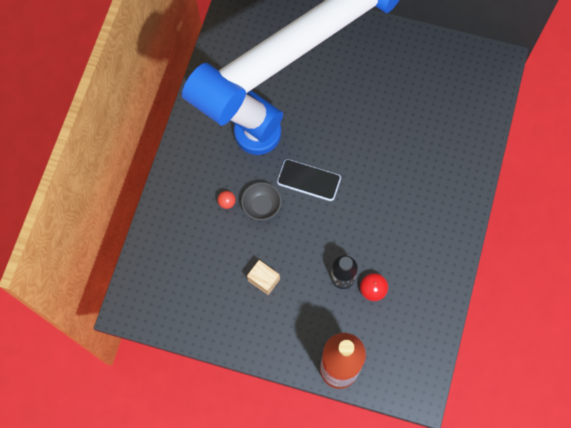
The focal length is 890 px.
Along the viewing direction, how far away is the bowl at (261, 201)?
(a) 11.68 m
(b) 3.82 m
(c) 2.18 m
(d) 6.68 m
c
Need depth of pixel (263, 217) from the camera.
(a) 1.21 m
(b) 2.16 m
b
Looking at this photo, what's the depth of pixel (405, 1)?
(a) 3.26 m
(b) 2.27 m
b
which one closer to camera, the bottle at (344, 272) or pixel (111, 341)?
(a) pixel (111, 341)
(b) the bottle at (344, 272)
b
More than 0.9 m between the camera and the block at (263, 277)?
(a) No
(b) Yes
b
Work out how far pixel (269, 107) is from the camera's viewpoint.
(a) 2.11 m
(b) 1.47 m
a
